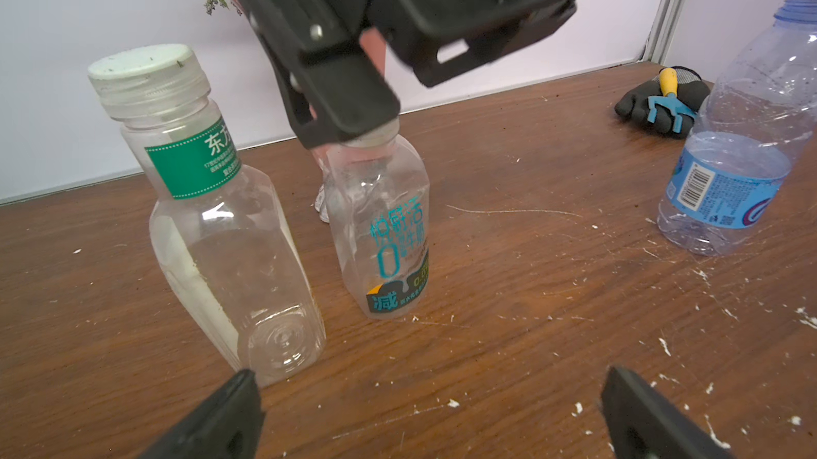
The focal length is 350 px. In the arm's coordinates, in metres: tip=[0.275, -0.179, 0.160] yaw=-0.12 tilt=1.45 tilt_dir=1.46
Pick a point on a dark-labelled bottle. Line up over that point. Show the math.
Dark-labelled bottle: pixel (386, 230)
Where the gripper would land: below the image
Gap right in the image ≈ -0.027 m
Gap up in the image ≈ 0.125 m
Image right, in the arm's axes = (cos(yaw), sin(yaw)) = (cos(-0.12), sin(-0.12)) = (0.993, -0.120)
Image up, in the arm's axes = (-sin(yaw), cos(yaw)) = (0.120, 0.993)
Move = gap right · image right + gap up · image up = -0.027 · (0.993, -0.120) + 0.125 · (0.120, 0.993) = (-0.012, 0.127) m
New position = tip + move = (0.275, -0.179) + (-0.012, 0.127) = (0.263, -0.052) m
Distance to move = √((-0.012)² + 0.127²) = 0.128 m
Lined up already (within 0.02 m)? 0.128 ≥ 0.02, so no
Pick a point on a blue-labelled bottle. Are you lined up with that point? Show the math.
Blue-labelled bottle: pixel (732, 166)
Where the gripper would land: below the image
Gap right in the image ≈ 0.233 m
Gap up in the image ≈ 0.175 m
Image right, in the arm's axes = (cos(yaw), sin(yaw)) = (cos(-0.12), sin(-0.12)) = (0.993, -0.120)
Image up, in the arm's axes = (-sin(yaw), cos(yaw)) = (0.120, 0.993)
Move = gap right · image right + gap up · image up = 0.233 · (0.993, -0.120) + 0.175 · (0.120, 0.993) = (0.252, 0.146) m
New position = tip + move = (0.275, -0.179) + (0.252, 0.146) = (0.527, -0.033) m
Distance to move = √(0.252² + 0.146²) = 0.291 m
Lined up (within 0.02 m)? 0.291 ≥ 0.02, so no
